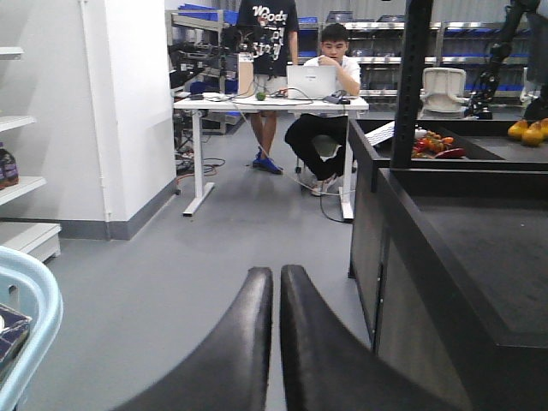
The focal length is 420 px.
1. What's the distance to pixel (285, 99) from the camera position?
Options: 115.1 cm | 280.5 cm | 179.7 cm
280.5 cm
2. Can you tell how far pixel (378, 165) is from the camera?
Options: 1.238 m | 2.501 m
1.238 m
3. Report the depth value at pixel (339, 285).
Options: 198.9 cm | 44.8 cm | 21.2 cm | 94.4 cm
198.9 cm
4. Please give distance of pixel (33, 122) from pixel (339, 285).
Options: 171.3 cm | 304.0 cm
171.3 cm
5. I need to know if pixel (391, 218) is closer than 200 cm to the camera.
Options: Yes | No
Yes
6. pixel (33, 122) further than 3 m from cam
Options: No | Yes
No
